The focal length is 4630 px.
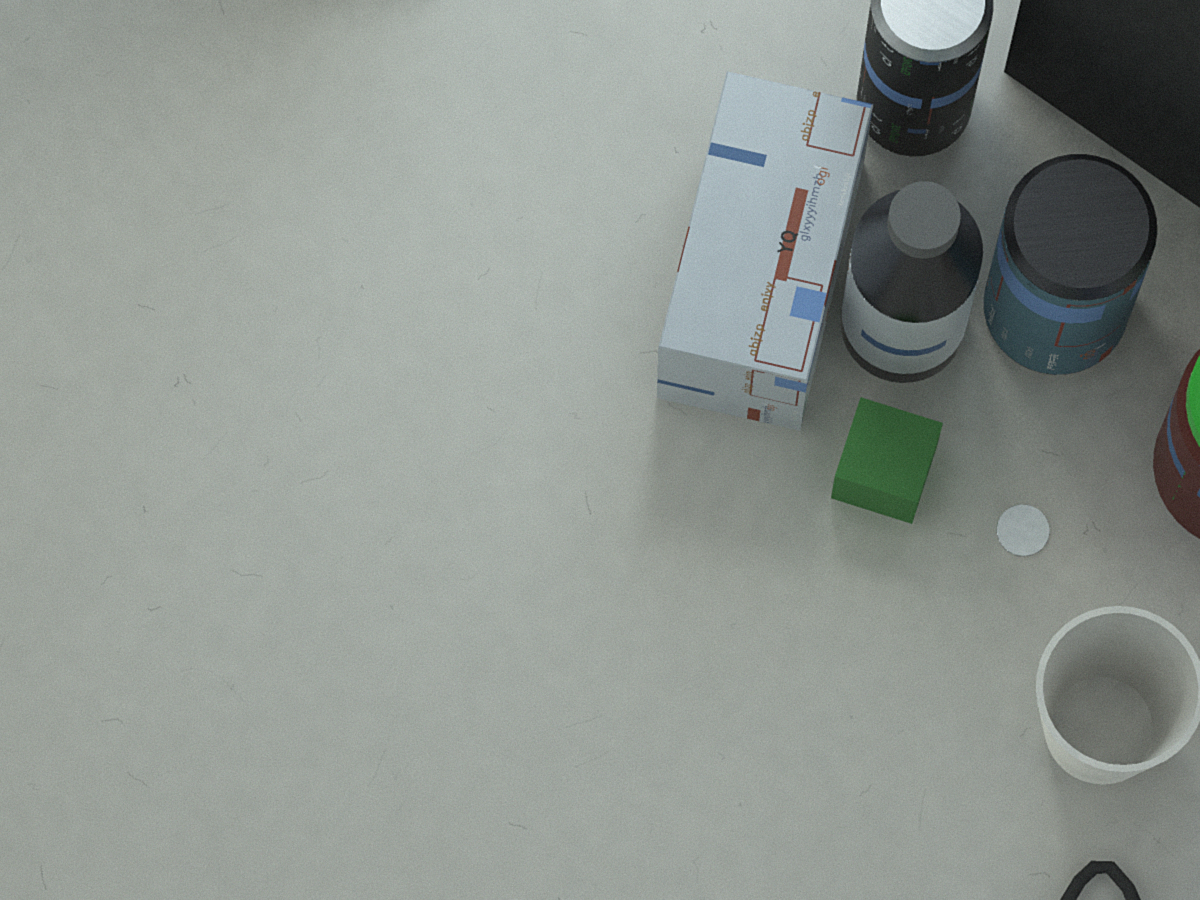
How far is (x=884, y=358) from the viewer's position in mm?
2059

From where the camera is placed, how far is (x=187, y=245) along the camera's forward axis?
6.917 ft

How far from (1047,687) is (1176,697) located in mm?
57

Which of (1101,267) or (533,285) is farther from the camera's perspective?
(533,285)

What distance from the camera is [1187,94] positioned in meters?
2.005

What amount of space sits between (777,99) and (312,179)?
0.225 m

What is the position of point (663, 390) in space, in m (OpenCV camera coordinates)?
(0.028, -0.027, 2.073)

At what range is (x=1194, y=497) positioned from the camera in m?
2.018

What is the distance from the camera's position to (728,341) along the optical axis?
2.011m

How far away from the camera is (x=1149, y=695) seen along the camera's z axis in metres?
2.038

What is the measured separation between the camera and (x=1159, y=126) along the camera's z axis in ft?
6.755

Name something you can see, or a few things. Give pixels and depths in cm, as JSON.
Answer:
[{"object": "can", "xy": [1069, 263], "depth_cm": 197.7}, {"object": "cup", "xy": [1117, 693], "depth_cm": 204.7}]

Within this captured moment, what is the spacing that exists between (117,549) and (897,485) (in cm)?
35.0

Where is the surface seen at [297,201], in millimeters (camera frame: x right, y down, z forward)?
(-138, -113, 2114)

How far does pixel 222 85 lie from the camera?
6.984 ft

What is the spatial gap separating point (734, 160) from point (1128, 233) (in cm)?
17.9
